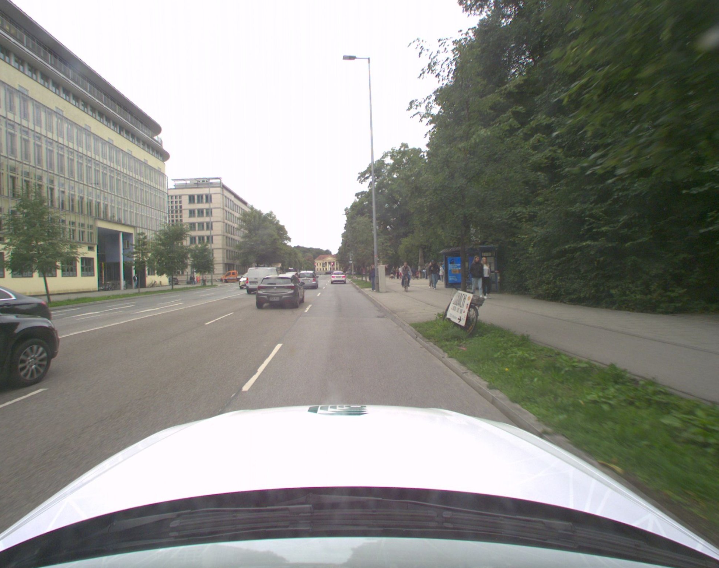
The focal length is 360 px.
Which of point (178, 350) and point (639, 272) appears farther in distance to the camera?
point (639, 272)

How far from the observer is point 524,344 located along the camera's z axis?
21.3ft

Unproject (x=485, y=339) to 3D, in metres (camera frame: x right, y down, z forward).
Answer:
(2.29, 0.99, 6.86)

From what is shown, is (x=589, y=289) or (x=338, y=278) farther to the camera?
(x=338, y=278)

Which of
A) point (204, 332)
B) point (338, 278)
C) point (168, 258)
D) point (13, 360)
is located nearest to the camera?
point (13, 360)

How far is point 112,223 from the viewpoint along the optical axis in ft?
126

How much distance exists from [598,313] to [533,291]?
17.6 feet

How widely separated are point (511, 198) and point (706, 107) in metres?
5.55

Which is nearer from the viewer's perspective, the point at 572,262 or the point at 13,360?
the point at 13,360

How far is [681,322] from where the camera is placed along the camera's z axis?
7.87m

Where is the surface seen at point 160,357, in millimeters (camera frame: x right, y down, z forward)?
(-3593, 1300, 6185)

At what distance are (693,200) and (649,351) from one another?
7.79 meters

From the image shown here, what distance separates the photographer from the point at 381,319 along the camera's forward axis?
11.3m

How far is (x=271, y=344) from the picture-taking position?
24.1ft

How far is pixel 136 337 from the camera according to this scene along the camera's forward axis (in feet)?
26.5

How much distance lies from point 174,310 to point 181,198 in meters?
73.1

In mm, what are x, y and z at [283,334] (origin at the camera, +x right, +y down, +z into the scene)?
(-1876, 1191, 8514)

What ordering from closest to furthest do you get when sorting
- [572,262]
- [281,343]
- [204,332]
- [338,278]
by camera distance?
[281,343], [204,332], [572,262], [338,278]

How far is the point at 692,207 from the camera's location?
9367 mm

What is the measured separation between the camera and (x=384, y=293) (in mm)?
20158

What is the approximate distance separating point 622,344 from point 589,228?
7.11 meters

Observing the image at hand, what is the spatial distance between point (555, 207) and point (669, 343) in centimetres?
730

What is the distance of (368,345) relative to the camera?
7254 millimetres
